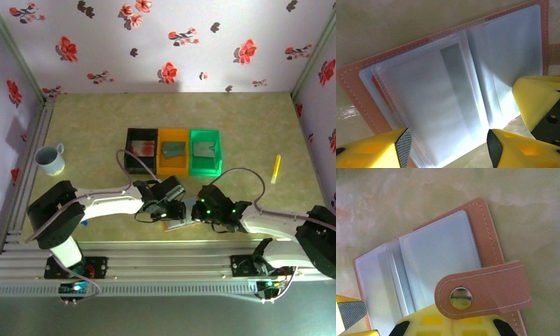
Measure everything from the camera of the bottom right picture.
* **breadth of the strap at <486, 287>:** 20 mm
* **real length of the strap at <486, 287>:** 40 mm
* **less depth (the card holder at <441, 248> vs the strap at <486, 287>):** The strap
